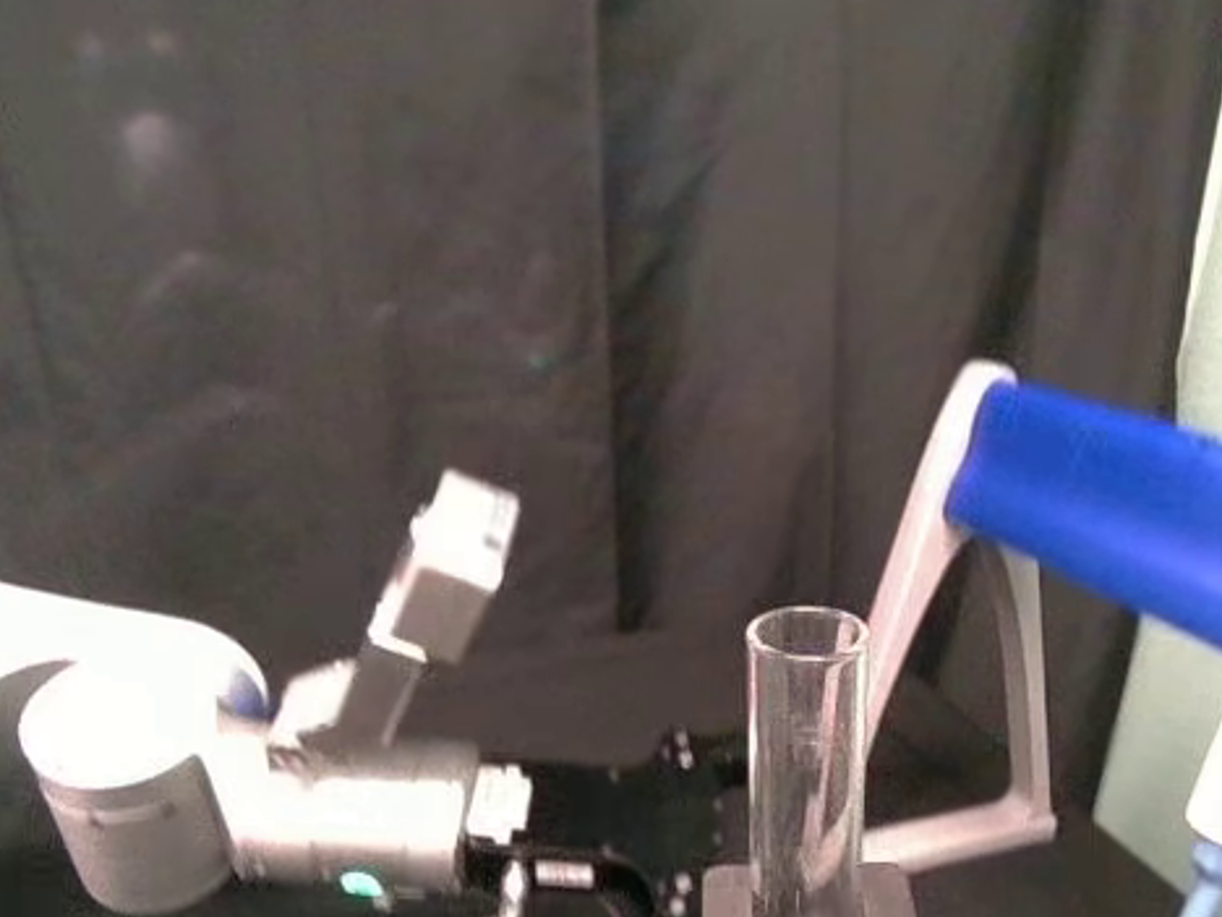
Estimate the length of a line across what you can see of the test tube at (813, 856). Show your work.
Physical size ~ 1.4 cm
Endpoints: (753, 856), (857, 856)
Apparent size = 857 - 753 = 104 px
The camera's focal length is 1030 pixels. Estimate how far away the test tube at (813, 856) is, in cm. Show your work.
Depth = focal length * physical size / apparent size = 1030 * 1.4 / 104 = 13.9 cm
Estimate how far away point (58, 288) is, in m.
0.656
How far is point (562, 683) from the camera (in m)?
0.759
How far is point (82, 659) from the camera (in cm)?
37.6
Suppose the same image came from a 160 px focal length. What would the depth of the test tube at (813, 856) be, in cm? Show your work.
Depth = focal length * physical size / apparent size = 160 * 1.4 / 104 = 2.2 cm
